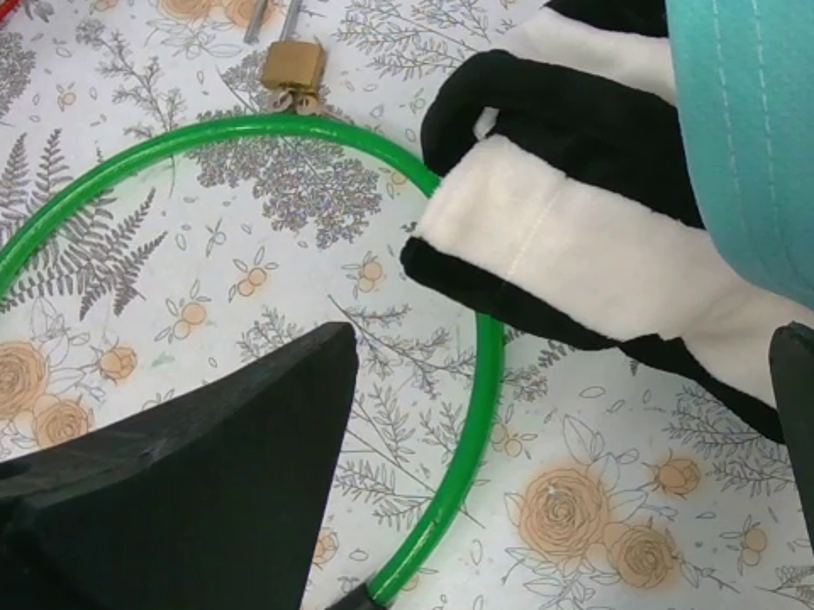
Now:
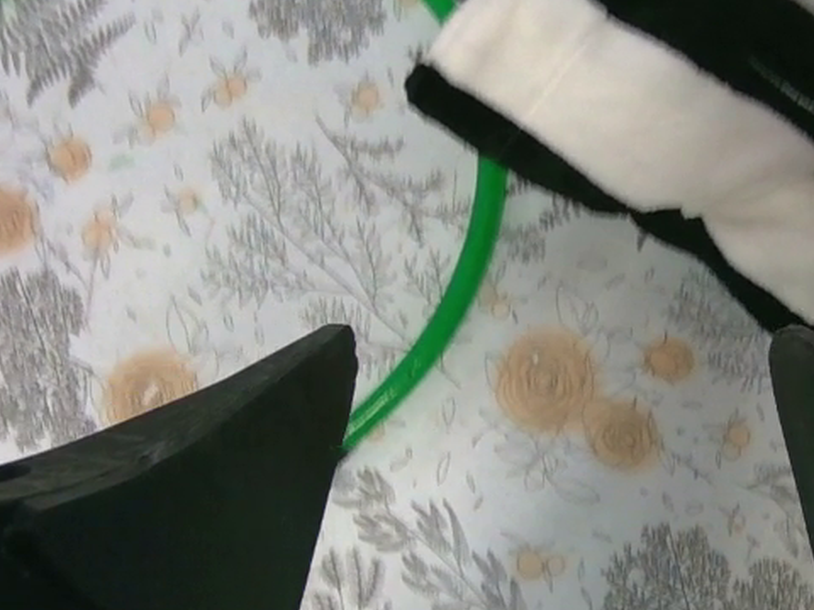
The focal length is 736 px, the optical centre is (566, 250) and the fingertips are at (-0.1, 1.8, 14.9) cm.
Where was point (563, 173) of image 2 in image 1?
[550, 316]
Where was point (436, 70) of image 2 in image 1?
[426, 241]
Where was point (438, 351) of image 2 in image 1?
[460, 496]
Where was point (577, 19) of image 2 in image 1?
[541, 182]
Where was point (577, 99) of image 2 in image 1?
[550, 250]
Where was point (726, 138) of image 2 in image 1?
[687, 266]
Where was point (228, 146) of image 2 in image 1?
[253, 331]
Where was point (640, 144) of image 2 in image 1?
[612, 282]
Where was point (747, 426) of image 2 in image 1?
[762, 529]
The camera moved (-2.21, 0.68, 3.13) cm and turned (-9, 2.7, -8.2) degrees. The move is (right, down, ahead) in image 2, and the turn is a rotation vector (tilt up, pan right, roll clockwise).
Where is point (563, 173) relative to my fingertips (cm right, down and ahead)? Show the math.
Match in image 1: (550, 316)
Lens distortion: small
Without the rotation = (550, 316) rotated by (9, -2.7, 8.2) degrees = (514, 195)
Disparity in x = 514 - 563 = -49 px
Pixels from centre = 514 - 566 = -52 px
Depth = (focal length · move right - pixels from centre · move ahead) / disparity = (736 · (-2.21) - (-52) · 3.13) / (-49) = (-1626.56 - (-162.76)) / (-49) = -1463.8 / (-49) = 29.9 cm
Right of the camera = (x - centre x) · depth / focal length = (563 - 566) · 29.9 / 736 = -0.1 cm
Down from the camera = (y - centre y) · depth / focal length = (173 - 250) · 29.9 / 736 = -3.1 cm
From the fingertips = (right, down, depth) - fingertips = (-0.1, -3.1, 29.9) - (-0.1, 1.8, 14.9) = (0.0, -4.9, 15.0) cm
Would the fingertips close on that exact spot? no
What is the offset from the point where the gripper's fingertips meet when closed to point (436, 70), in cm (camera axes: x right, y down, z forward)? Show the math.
Match in image 1: (426, 241)
Lens distortion: small
Without the rotation = (426, 241) rotated by (9, -2.7, 8.2) degrees = (398, 101)
Disparity in x = 398 - 436 = -38 px
Pixels from centre = 398 - 566 = -168 px
Depth = (focal length · move right - pixels from centre · move ahead) / disparity = (736 · (-2.21) - (-168) · 3.13) / (-38) = (-1626.56 - (-525.84)) / (-38) = -1100.72 / (-38) = 29.0 cm
Right of the camera = (x - centre x) · depth / focal length = (436 - 566) · 29.0 / 736 = -5.1 cm
Down from the camera = (y - centre y) · depth / focal length = (70 - 250) · 29.0 / 736 = -7.1 cm
From the fingertips = (right, down, depth) - fingertips = (-5.1, -7.1, 29.0) - (-0.1, 1.8, 14.9) = (-5.0, -8.9, 14.1) cm
Would the fingertips close on that exact spot? no
